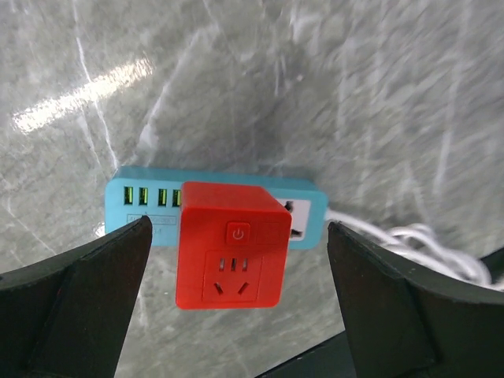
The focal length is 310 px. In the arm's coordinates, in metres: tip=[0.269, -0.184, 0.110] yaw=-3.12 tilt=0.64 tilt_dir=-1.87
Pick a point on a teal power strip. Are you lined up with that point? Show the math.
Teal power strip: at (138, 190)
Going straight down, the gripper lands at: (235, 220)
Error right in the picture ≈ -0.054 m
Error up in the picture ≈ 0.002 m
Picture right, in the arm's axes = (cos(yaw), sin(yaw)) = (cos(-3.12), sin(-3.12)) = (-1.000, -0.022)
Picture up, in the arm's axes = (-sin(yaw), cos(yaw)) = (0.022, -1.000)
Move = error right × picture right + error up × picture up = -0.054 × (-1.000, -0.022) + 0.002 × (0.022, -1.000) = (0.054, -0.001) m
New position = tip + move = (0.269, -0.184) + (0.054, -0.001) = (0.323, -0.185) m
Distance to move = √(0.054² + (-0.001)²) = 0.054 m
Lined up (within 0.02 m)? 0.054 ≥ 0.02, so no
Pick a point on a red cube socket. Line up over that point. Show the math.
Red cube socket: at (235, 227)
Going straight down, the gripper lands at: (235, 220)
Error right in the picture ≈ 0.000 m
Error up in the picture ≈ -0.003 m
Picture right, in the arm's axes = (cos(yaw), sin(yaw)) = (cos(-3.12), sin(-3.12)) = (-1.000, -0.022)
Picture up, in the arm's axes = (-sin(yaw), cos(yaw)) = (0.022, -1.000)
Move = error right × picture right + error up × picture up = 0.000 × (-1.000, -0.022) + (-0.003) × (0.022, -1.000) = (0.000, 0.003) m
New position = tip + move = (0.269, -0.184) + (0.000, 0.003) = (0.269, -0.181) m
Distance to move = √(0.000² + 0.003²) = 0.003 m
Lined up before moving (within 0.02 m)? 0.003 < 0.02, so yes
